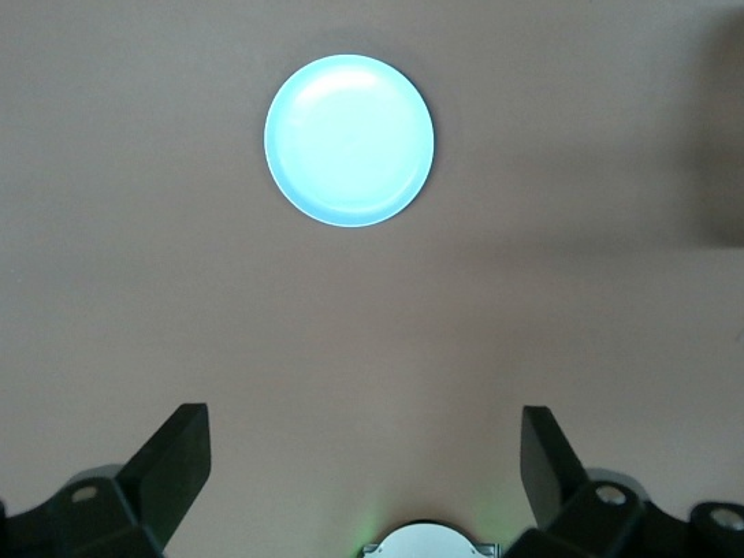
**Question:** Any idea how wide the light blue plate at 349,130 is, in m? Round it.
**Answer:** approximately 0.18m

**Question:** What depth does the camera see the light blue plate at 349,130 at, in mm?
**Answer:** approximately 581mm

